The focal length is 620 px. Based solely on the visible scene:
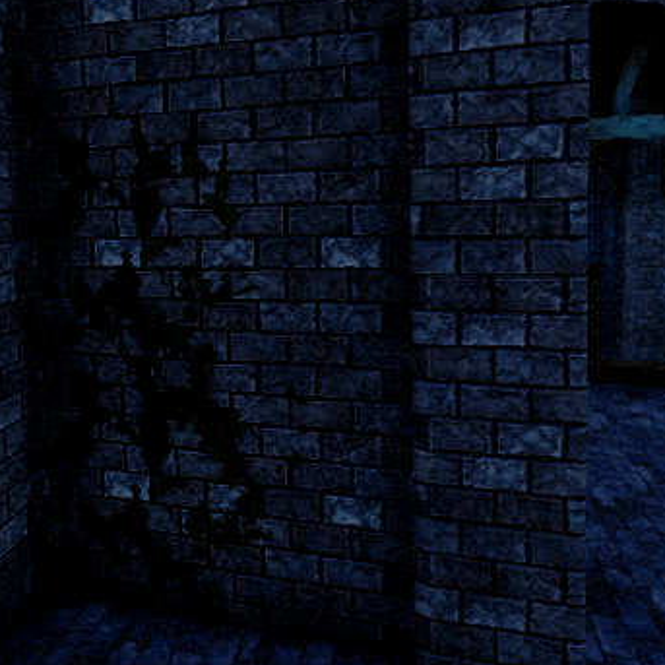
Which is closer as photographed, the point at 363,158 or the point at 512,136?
the point at 512,136

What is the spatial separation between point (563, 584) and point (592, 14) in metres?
11.3

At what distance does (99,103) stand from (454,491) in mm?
3077

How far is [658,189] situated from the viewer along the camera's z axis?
666 inches

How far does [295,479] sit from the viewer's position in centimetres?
399

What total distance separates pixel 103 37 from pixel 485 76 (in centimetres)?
232

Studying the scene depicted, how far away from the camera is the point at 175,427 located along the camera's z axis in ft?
13.2

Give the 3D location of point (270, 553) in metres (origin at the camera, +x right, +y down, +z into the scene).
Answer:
(-0.42, 1.34, 4.12)

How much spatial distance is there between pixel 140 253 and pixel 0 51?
1529 millimetres

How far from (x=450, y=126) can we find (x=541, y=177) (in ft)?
1.64

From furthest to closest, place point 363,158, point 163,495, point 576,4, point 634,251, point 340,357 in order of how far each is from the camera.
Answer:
1. point 634,251
2. point 163,495
3. point 340,357
4. point 363,158
5. point 576,4

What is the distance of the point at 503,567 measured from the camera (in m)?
3.60

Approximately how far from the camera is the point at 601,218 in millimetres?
20091

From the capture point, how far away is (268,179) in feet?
11.8

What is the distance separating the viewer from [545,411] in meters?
3.39

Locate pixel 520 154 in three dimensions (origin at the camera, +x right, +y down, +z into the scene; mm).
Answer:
(907, -896, 3113)

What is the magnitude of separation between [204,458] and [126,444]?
545 mm

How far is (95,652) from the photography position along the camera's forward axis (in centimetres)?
391

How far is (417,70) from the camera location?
3.09 meters

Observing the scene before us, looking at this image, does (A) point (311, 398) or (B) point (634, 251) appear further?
(B) point (634, 251)

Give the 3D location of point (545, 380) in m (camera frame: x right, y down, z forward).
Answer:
(1.03, 0.21, 3.35)

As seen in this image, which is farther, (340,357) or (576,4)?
(340,357)

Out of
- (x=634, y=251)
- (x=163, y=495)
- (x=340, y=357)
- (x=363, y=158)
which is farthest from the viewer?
(x=634, y=251)
